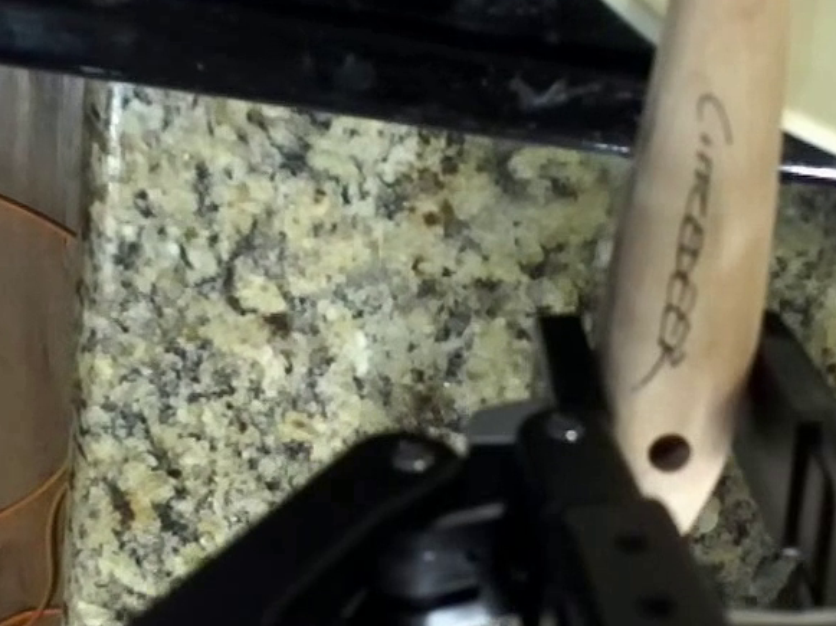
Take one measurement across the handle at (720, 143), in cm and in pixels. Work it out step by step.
Real span ≈ 2.0 cm
Edges: (641, 129), (778, 154)
Span in the image = sqrt((778 - 641)^2 + (154 - 129)^2) = 139 px
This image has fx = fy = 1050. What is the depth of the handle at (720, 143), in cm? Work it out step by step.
Depth = focal length * real span / span in the image = 1050 * 2.0 / 139 = 15.1 cm
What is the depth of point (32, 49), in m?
0.213
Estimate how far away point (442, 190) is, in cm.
29.6
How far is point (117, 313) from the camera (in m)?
0.303
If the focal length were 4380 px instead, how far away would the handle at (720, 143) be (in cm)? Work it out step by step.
Depth = focal length * real span / span in the image = 4380 * 2.0 / 139 = 63.0 cm
